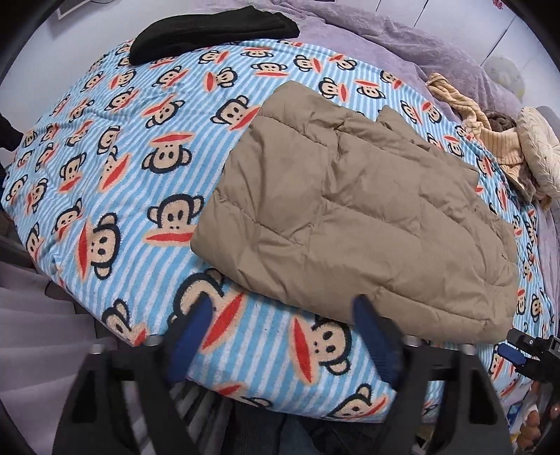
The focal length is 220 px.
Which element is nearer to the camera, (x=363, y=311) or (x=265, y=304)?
(x=363, y=311)

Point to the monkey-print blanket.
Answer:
(104,147)

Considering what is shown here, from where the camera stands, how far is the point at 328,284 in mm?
197

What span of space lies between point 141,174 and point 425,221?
369 mm

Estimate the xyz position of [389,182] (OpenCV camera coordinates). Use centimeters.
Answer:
(12.1, -6.4, 21.6)

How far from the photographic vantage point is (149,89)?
0.299 m

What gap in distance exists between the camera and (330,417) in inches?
7.39

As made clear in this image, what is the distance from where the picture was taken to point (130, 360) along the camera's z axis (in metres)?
0.057

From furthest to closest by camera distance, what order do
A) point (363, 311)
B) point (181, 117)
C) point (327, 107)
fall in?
point (181, 117), point (327, 107), point (363, 311)

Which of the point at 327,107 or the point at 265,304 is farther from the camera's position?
the point at 327,107

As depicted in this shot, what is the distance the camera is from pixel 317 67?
0.384m

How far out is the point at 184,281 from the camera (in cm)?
20.2

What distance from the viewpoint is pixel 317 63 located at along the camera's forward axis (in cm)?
38.7

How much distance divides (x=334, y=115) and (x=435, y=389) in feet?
1.355

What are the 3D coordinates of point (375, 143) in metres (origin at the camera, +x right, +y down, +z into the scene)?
(0.125, -0.129, 0.251)

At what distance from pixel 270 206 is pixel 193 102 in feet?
0.882

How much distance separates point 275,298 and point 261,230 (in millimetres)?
64

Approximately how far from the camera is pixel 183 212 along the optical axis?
0.804ft
